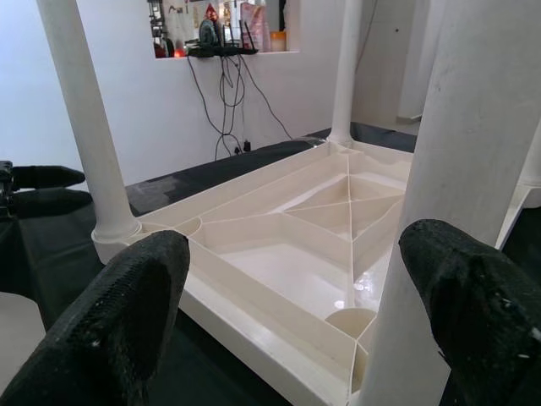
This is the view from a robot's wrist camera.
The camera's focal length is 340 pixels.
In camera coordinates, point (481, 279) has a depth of 6.8 cm.
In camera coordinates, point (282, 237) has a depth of 37.5 cm.
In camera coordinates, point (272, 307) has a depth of 24.1 cm.
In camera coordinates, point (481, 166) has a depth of 10.6 cm.
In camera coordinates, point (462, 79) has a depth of 10.6 cm.
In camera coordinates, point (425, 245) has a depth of 8.9 cm.
